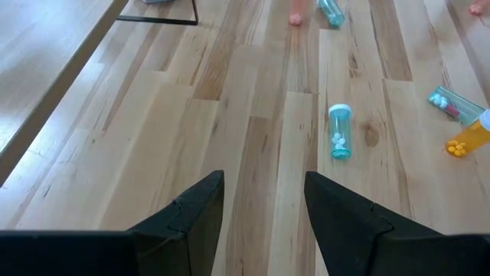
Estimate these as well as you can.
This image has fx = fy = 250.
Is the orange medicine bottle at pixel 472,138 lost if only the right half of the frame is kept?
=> no
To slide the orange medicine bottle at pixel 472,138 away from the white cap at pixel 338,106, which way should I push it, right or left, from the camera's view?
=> right
